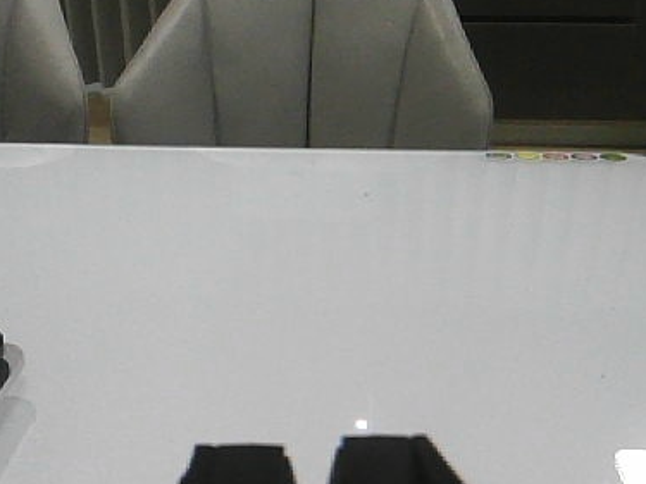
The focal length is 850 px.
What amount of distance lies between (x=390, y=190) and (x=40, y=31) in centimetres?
57.3

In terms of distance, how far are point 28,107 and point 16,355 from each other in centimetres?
69.1

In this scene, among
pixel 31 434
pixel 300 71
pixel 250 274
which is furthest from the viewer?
pixel 300 71

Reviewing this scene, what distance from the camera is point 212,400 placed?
1.504 feet

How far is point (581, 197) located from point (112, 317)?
16.88 inches

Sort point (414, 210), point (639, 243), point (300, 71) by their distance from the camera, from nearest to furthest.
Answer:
point (639, 243), point (414, 210), point (300, 71)

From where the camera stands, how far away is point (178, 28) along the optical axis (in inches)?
43.29

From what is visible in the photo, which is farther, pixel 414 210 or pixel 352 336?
pixel 414 210

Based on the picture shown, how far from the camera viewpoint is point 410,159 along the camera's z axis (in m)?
0.845

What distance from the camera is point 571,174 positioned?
80.6 cm

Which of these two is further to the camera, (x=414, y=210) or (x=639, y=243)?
(x=414, y=210)

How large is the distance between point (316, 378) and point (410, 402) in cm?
5.6

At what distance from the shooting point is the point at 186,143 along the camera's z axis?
111.2 centimetres

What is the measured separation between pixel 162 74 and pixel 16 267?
0.530 meters

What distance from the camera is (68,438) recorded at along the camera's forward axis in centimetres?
42.3

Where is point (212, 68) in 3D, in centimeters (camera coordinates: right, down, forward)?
(-14.6, -23.0, 112.8)

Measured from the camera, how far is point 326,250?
0.644 m

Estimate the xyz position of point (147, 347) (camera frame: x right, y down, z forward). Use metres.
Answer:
(-0.106, 0.064, 0.508)

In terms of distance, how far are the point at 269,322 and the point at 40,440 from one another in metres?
0.167

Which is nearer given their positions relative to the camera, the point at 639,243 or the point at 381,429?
the point at 381,429

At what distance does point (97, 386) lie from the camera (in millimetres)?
467

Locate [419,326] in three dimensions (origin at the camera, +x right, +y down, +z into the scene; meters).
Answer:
(0.061, 0.054, 0.538)

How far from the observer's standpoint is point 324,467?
40.9cm
